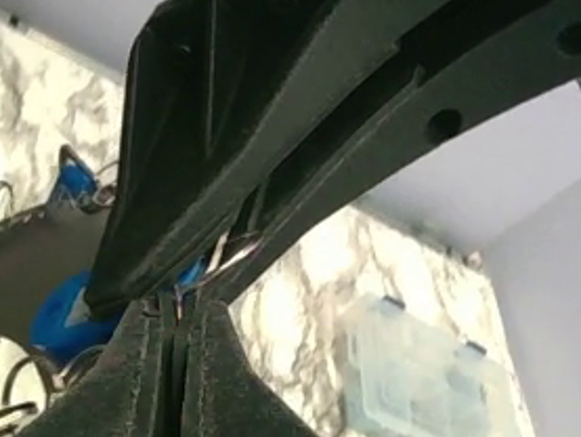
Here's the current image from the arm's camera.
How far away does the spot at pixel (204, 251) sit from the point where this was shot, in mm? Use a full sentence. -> The distance between the lens and the spot at pixel (204, 251) is 163 millimeters.
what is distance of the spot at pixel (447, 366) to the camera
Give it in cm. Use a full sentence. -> In camera coordinates, the spot at pixel (447, 366) has a depth of 84.9 centimeters.
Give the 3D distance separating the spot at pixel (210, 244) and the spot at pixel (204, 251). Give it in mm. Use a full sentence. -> The distance from the spot at pixel (210, 244) to the spot at pixel (204, 251) is 2 millimeters.
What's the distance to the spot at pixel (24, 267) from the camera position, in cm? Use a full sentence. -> The camera sees the spot at pixel (24, 267) at a depth of 22.8 centimeters.
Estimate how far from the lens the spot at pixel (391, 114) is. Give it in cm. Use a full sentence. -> The spot at pixel (391, 114) lies at roughly 17.6 centimeters from the camera.
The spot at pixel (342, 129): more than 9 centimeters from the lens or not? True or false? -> true
